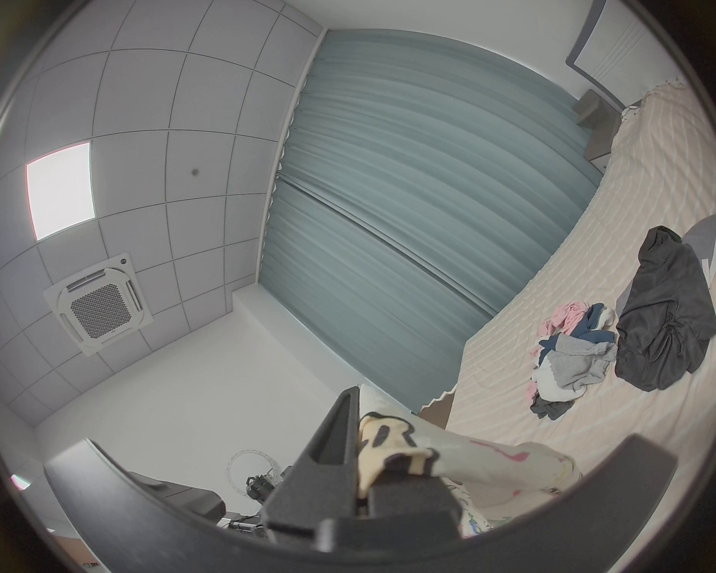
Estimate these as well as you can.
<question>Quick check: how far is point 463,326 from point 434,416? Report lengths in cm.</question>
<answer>108</answer>
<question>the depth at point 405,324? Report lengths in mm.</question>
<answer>1858</answer>
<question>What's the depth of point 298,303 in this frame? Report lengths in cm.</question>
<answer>253</answer>
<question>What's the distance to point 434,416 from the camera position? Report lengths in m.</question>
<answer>1.81</answer>
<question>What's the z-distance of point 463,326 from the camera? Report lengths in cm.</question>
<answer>156</answer>
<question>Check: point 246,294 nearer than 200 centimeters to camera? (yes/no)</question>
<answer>no</answer>
